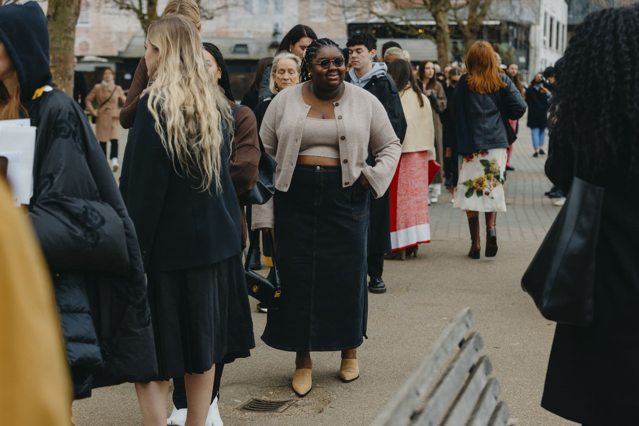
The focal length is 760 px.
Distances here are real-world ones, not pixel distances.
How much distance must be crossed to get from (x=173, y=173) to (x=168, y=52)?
476 mm

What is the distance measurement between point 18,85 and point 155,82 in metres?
0.74

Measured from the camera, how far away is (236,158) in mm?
3514

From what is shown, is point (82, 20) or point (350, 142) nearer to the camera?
point (350, 142)

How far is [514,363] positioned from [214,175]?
2.47m

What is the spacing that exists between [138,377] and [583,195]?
1490 mm

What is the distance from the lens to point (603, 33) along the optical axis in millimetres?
2213

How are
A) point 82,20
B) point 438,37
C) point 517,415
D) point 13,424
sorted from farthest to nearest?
point 82,20
point 438,37
point 517,415
point 13,424

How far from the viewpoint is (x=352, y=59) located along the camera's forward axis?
20.0 feet

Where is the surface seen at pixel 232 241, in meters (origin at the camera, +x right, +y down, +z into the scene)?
(-0.36, 0.12, 3.12)

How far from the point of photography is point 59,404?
1.04m

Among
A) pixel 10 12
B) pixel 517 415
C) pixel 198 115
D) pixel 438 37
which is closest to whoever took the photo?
pixel 10 12

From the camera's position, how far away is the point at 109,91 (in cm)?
1397

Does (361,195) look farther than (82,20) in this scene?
No

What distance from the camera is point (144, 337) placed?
2480 millimetres

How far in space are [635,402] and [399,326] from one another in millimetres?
3214

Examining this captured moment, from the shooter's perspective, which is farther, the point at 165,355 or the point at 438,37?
the point at 438,37

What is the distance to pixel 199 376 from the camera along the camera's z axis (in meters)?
3.20

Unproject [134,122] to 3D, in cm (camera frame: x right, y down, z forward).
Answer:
(-77, -38, 318)

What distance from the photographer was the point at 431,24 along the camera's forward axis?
45.4 meters

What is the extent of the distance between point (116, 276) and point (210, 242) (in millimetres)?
661

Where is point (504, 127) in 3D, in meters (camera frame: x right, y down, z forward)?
(1.79, -0.83, 7.38)

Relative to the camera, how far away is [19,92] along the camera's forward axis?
90.5 inches
